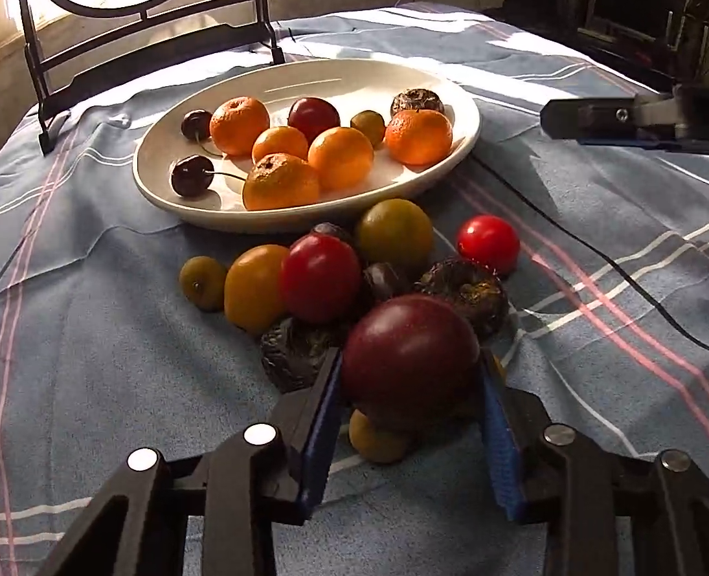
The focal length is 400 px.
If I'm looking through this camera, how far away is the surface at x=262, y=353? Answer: 15.3 centimeters
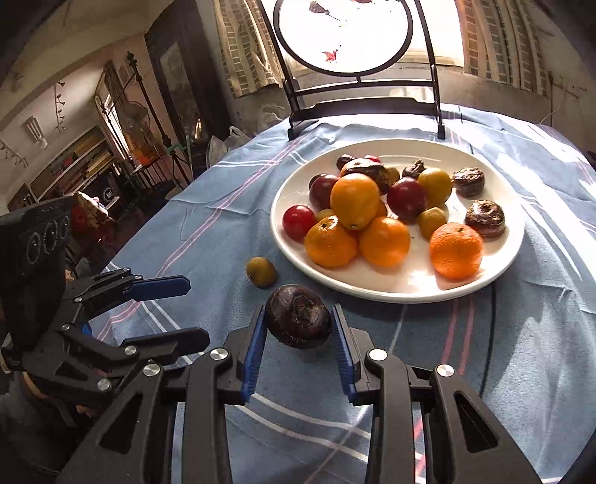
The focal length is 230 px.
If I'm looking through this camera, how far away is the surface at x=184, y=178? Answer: 207.6 centimeters
